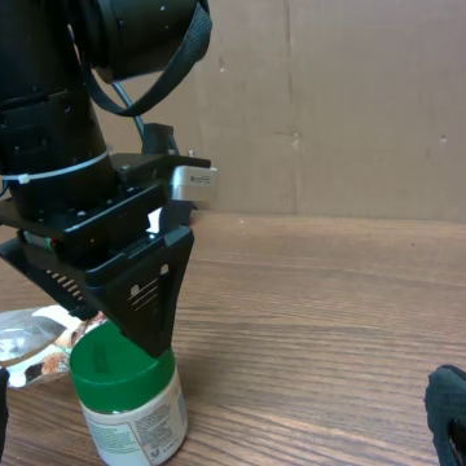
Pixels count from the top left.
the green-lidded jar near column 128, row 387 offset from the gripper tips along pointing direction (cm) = 12
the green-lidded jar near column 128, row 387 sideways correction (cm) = 6 to the left
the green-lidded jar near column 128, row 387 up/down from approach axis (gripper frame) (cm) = 12 down
